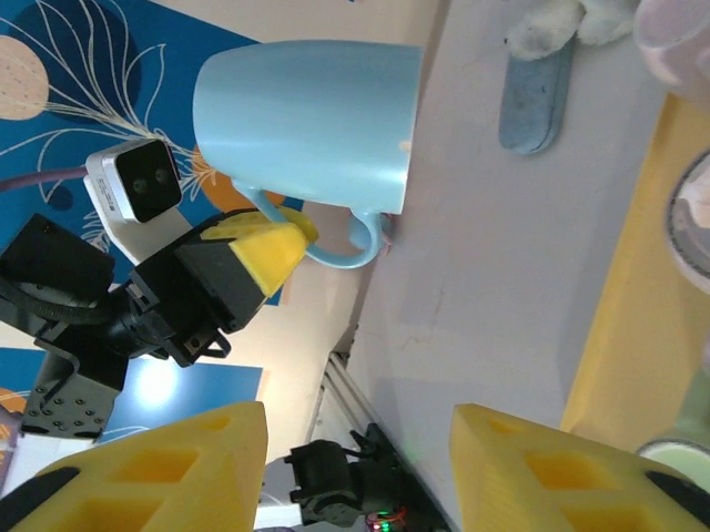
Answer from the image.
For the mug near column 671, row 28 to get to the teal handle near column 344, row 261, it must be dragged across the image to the left.
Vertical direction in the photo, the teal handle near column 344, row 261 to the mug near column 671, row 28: up.
